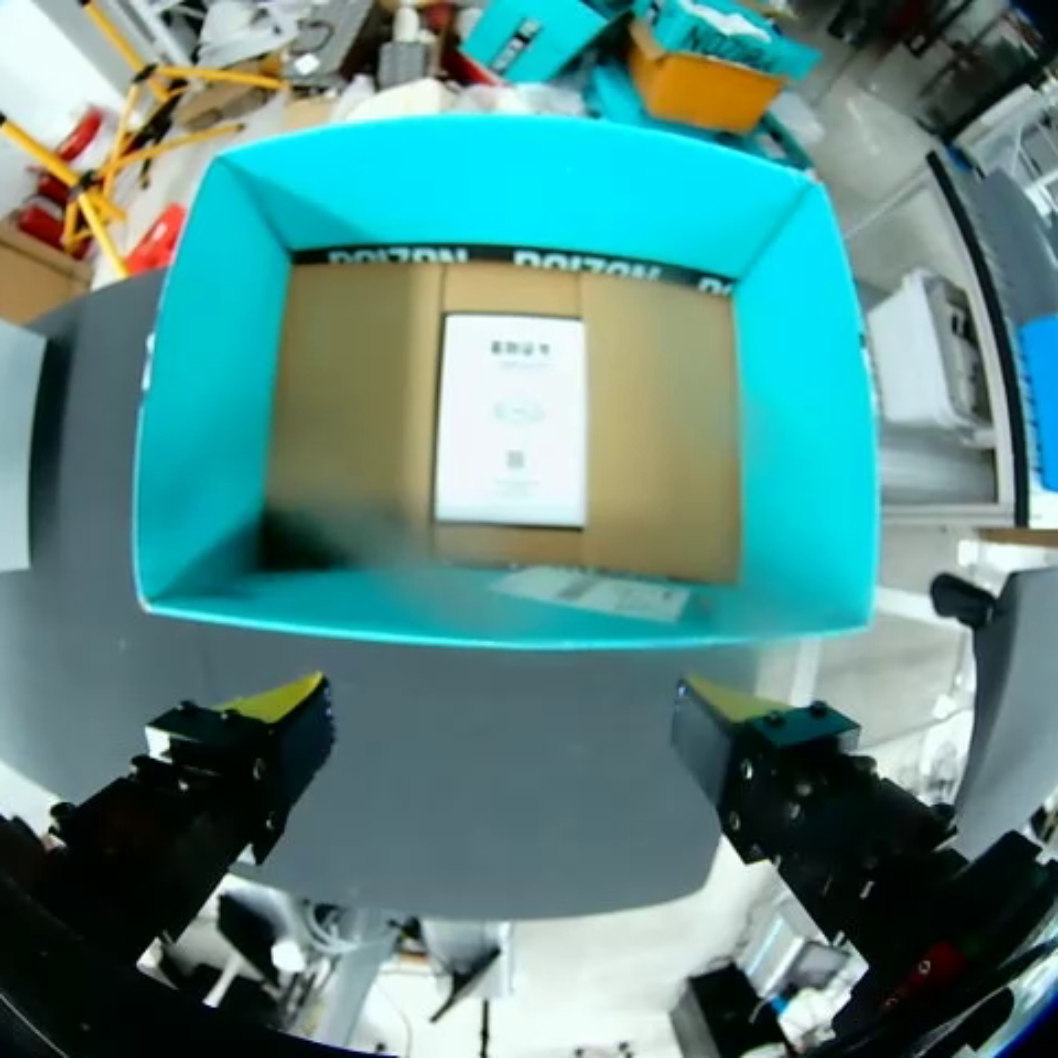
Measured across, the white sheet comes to 4 inches.
